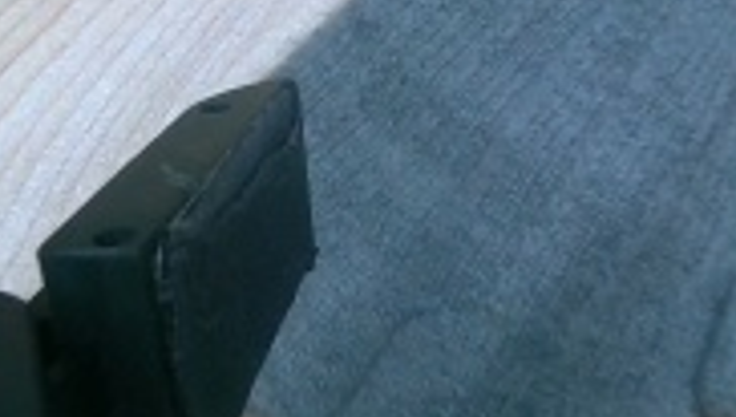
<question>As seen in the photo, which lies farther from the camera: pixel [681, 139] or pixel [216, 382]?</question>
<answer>pixel [681, 139]</answer>
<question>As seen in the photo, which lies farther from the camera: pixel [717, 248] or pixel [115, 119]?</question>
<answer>pixel [115, 119]</answer>
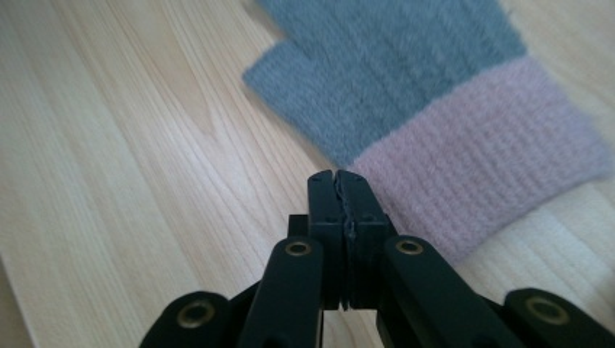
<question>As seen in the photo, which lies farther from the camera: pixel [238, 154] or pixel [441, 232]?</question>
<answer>pixel [238, 154]</answer>
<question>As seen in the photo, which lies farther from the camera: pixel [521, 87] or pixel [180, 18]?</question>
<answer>pixel [180, 18]</answer>
